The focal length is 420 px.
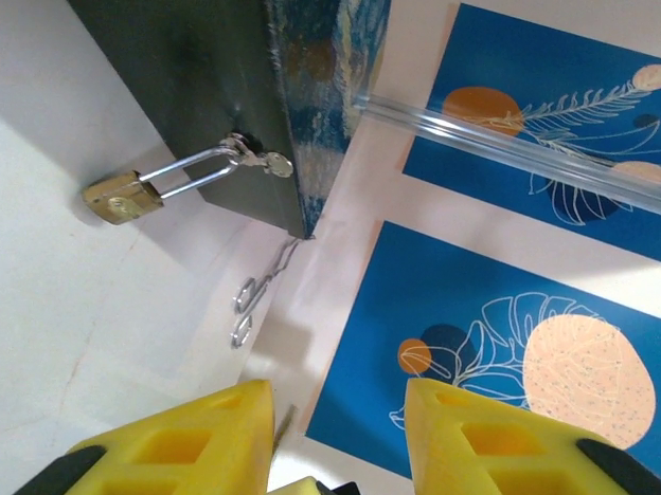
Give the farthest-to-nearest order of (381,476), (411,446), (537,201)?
(537,201)
(381,476)
(411,446)

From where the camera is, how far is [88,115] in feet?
0.588

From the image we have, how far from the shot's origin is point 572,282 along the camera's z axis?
30.95 inches

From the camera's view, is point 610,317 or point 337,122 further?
point 610,317

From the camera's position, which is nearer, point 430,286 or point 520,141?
point 430,286

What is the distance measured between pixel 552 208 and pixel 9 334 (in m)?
0.885

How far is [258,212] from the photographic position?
0.954 ft

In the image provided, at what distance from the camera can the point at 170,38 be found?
148 millimetres

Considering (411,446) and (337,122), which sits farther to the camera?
(337,122)

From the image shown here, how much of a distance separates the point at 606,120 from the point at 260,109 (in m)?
0.771

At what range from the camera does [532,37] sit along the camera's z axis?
2.069ft

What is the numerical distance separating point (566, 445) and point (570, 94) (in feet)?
2.598

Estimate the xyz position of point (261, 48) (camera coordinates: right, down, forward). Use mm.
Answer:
(-22, -64, 133)

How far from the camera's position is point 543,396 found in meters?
0.721

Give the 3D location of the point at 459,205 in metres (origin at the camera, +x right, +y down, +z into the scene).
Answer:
(0.258, -0.084, 0.833)

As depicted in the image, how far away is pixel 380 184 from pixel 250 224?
453 mm

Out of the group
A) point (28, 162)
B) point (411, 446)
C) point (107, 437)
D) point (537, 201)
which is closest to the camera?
point (107, 437)

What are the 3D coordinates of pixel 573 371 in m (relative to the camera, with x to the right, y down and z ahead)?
(0.433, 0.222, 0.735)

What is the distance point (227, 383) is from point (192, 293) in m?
0.271

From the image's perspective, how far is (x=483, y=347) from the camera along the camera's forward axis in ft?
2.444

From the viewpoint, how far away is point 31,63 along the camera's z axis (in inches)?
5.78

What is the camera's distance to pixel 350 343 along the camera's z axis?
743 millimetres

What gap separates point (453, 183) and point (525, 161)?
156mm
